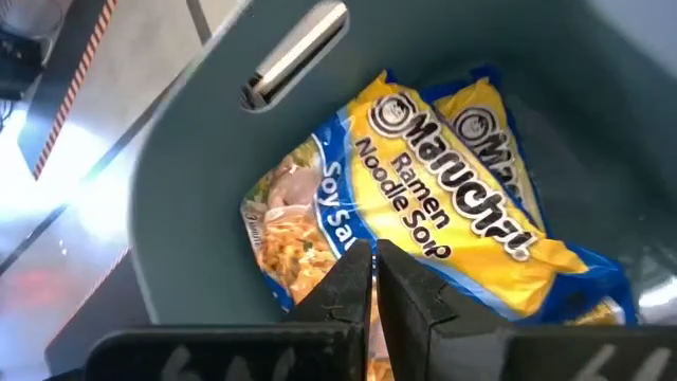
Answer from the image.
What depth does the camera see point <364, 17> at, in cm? 13.5cm
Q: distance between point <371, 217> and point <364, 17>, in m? 0.080m
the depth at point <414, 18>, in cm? 13.8cm
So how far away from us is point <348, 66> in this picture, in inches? 6.0in
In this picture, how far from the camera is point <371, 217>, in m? 0.145m
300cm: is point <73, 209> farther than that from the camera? no
